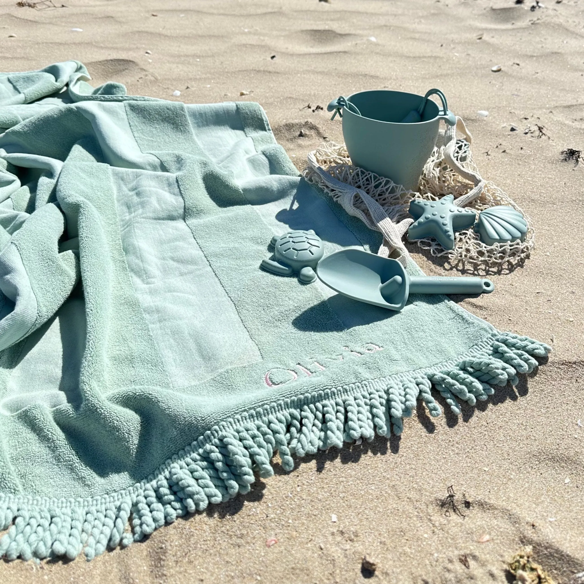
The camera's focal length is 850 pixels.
Checking: how far is the surface at <101, 364> from my camera right now, in millimeters? A rough figure will do.
Answer: Around 940 millimetres.
Checking: how far is the silicone seashell toy seen at <501, 225> from my camera right now, in millimeters? A rough figure will do.
Answer: Around 1145 millimetres.
Checking: how far is the silicone starfish toy seen at <439, 220> from my camera right now, in millimeters? A rough figure will do.
Answer: Around 1138 millimetres.
Checking: how far is the silicone bucket seen at <390, 132> from my camera right now, in millimeters? A rough figure will do.
Answer: Around 1144 millimetres.
